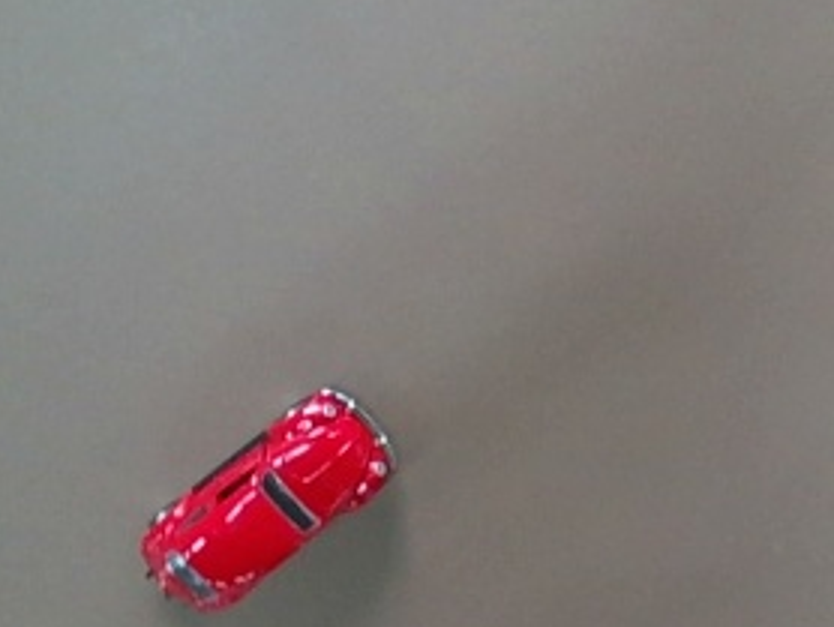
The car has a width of 42 mm.
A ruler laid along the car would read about 98 mm.
